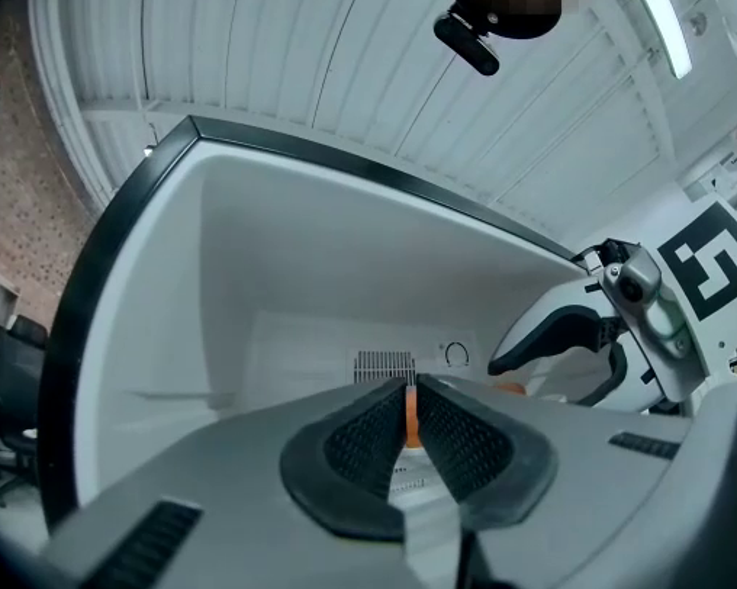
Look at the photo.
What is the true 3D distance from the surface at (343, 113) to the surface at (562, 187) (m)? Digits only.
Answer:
2.44
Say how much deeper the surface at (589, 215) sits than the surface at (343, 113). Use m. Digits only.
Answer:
0.67
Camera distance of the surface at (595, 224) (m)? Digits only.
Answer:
2.14
